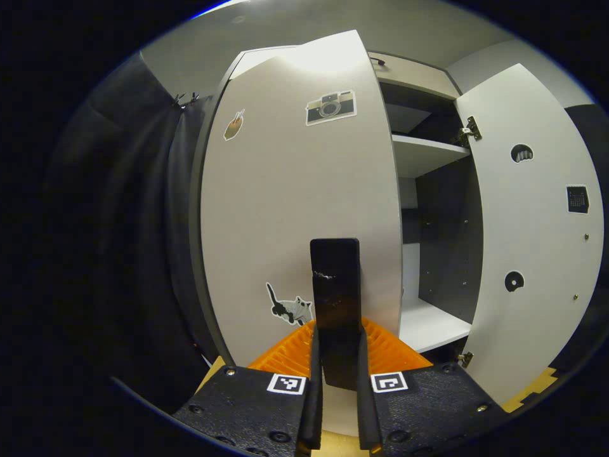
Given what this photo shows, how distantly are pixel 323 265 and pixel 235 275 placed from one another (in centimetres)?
9.0

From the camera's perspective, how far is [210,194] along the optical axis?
16.2cm

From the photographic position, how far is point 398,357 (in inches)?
2.96

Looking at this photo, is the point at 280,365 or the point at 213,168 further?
the point at 213,168

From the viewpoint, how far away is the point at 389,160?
0.123 meters

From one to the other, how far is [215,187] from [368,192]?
12.4 centimetres

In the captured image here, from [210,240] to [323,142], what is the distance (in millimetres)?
128

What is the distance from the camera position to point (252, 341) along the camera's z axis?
0.516 feet

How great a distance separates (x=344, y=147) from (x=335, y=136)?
1.3 cm

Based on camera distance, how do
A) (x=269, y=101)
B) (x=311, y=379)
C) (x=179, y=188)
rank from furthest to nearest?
(x=179, y=188) > (x=269, y=101) > (x=311, y=379)

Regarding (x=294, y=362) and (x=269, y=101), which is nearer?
(x=294, y=362)

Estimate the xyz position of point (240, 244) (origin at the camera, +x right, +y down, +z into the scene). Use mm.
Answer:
(-49, 14, 151)

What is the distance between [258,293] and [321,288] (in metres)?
0.071

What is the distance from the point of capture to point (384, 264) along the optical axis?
0.399ft

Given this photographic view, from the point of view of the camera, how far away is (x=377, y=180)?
4.91 inches

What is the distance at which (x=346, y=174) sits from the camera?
0.131 meters

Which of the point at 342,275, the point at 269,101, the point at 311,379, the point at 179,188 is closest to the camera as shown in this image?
the point at 311,379

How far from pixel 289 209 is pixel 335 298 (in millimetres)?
73

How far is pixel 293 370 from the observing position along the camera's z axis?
74 millimetres

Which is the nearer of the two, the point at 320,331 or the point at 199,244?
the point at 320,331

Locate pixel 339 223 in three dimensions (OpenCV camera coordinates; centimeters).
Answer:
(2.3, -0.4, 13.1)

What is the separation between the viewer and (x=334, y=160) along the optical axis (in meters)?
0.135

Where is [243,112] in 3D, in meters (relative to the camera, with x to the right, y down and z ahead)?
(-0.061, -0.118, 0.152)
